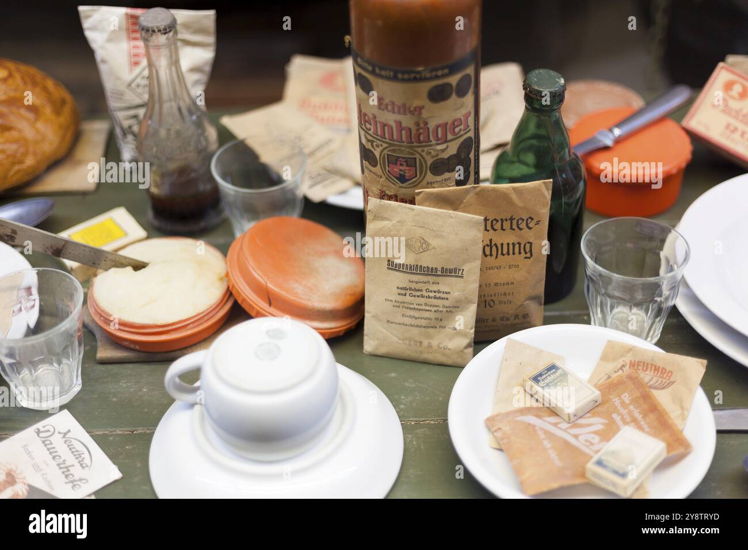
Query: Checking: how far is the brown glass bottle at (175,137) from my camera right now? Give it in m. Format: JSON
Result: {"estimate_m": 0.981}
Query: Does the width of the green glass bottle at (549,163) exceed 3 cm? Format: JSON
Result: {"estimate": true}
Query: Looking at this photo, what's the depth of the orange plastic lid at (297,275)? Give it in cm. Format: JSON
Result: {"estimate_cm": 88.8}
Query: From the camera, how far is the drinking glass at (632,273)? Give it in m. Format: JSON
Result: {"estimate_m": 0.912}
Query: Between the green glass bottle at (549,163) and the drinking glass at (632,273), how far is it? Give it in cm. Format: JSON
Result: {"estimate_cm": 12.3}
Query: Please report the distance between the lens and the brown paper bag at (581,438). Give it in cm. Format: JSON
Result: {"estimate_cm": 77.4}
